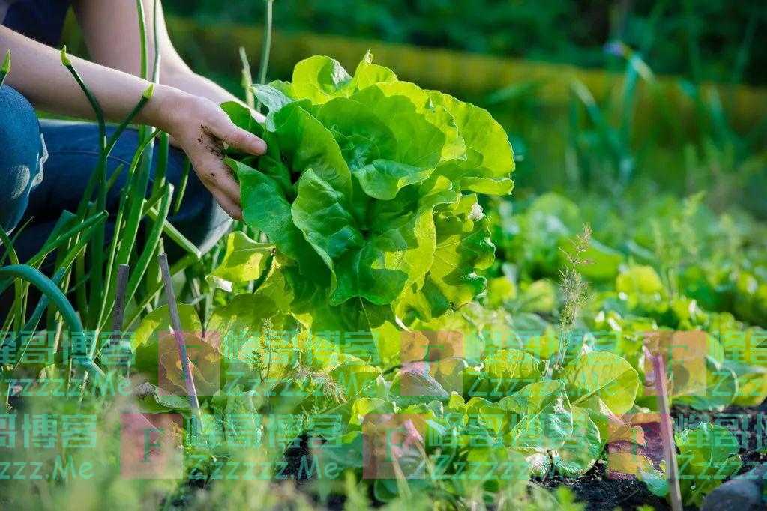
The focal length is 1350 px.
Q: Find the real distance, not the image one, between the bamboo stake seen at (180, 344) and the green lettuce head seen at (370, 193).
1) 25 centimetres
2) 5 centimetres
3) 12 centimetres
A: 1)
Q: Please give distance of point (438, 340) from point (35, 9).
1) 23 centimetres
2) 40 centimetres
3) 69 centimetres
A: 3)
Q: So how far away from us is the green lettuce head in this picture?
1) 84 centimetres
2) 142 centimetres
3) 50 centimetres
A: 2)
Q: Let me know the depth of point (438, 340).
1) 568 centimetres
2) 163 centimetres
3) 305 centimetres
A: 2)
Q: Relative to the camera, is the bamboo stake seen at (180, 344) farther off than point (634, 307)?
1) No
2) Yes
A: 1)
